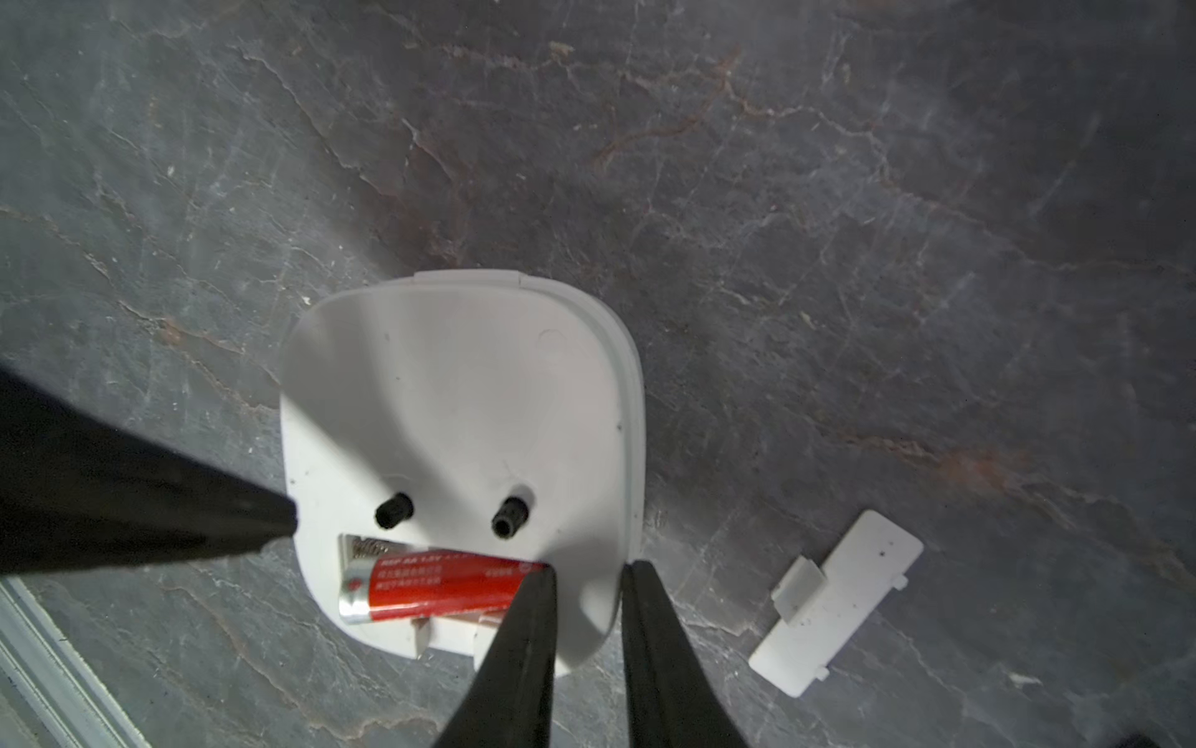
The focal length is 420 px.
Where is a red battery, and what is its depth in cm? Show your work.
Pixel: (433, 583)
Endpoints: (340, 592), (526, 574)
Apparent size = √((526 − 340)² + (592 − 574)²) = 187 px
Actual size ≈ 4.3 cm
Distance from the camera = focal length × actual size ÷ apparent size = 420 × 4.3 ÷ 187 = 9.7 cm
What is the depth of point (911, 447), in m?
0.112
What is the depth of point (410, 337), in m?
0.096
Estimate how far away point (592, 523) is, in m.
0.093
